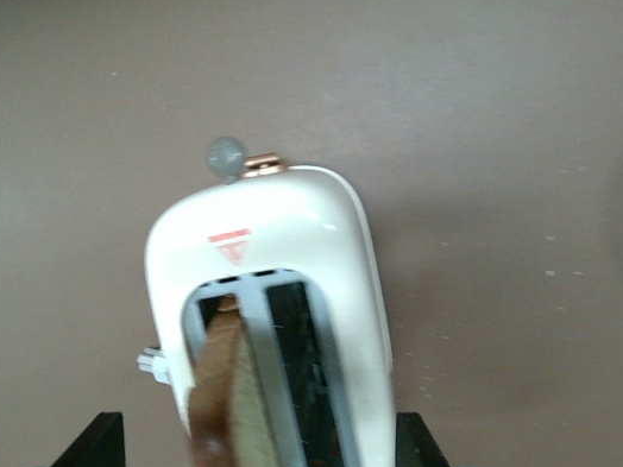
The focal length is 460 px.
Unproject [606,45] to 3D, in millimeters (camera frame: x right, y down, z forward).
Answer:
(228, -145, 369)

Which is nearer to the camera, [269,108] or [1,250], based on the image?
[269,108]

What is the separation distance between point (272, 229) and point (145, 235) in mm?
224

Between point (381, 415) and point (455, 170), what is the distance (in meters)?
0.219

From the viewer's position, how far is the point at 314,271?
0.827 feet

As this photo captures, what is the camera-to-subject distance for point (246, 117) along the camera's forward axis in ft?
1.321

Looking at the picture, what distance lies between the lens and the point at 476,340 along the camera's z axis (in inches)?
16.34

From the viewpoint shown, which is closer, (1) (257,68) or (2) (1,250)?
(1) (257,68)

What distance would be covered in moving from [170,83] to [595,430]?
49.0 centimetres

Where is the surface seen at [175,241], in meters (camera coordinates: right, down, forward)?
(-0.077, 0.005, 0.257)

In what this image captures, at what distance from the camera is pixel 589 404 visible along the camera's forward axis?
41.5cm

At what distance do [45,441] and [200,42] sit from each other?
1.452 ft

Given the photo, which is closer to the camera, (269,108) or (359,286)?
(359,286)

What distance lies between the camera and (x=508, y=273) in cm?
40.3

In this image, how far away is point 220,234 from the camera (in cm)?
25.2

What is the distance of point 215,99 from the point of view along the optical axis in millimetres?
402

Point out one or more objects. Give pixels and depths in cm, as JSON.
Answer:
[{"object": "toaster", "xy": [351, 260], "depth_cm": 25.5}]

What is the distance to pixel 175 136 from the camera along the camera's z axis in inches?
16.18
